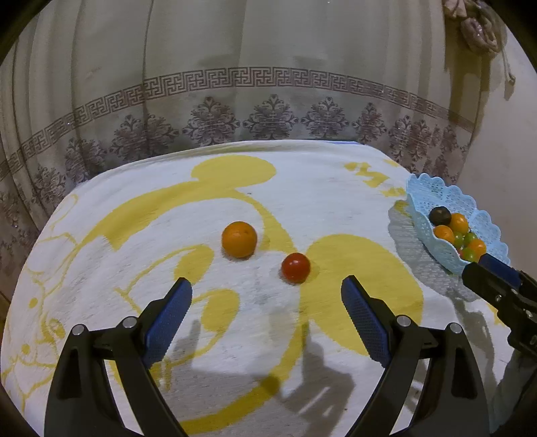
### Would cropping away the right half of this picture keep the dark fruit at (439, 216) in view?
No.

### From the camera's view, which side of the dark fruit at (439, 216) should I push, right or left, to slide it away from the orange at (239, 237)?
Left.

